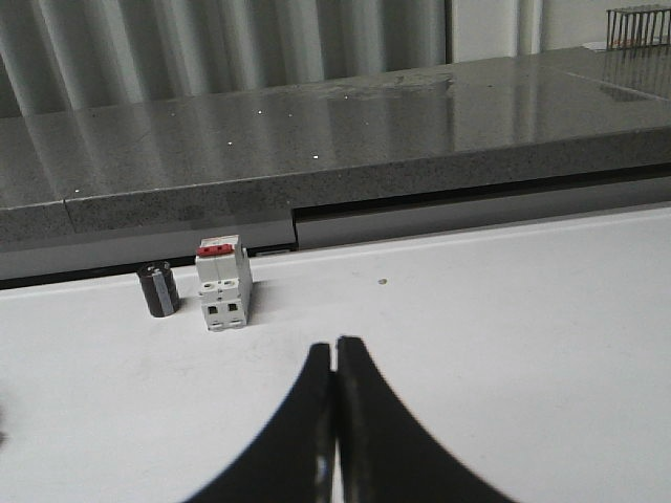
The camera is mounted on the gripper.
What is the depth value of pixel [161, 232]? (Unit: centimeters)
56.3 centimeters

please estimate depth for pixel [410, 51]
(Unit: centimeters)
110.1 centimeters

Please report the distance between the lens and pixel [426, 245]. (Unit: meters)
0.560 meters

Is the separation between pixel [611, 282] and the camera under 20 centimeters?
nope

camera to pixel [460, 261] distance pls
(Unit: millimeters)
521 millimeters

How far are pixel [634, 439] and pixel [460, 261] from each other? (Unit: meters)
0.237 meters

